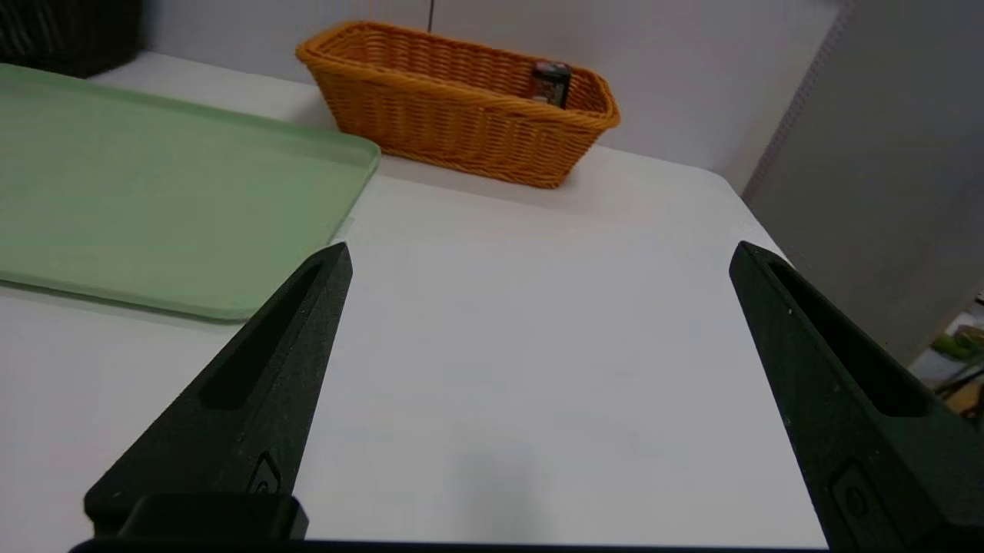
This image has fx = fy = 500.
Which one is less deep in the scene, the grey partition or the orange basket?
Closer: the orange basket

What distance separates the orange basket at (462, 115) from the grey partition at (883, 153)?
~612 mm

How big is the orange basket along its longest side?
I'd guess 265 mm.

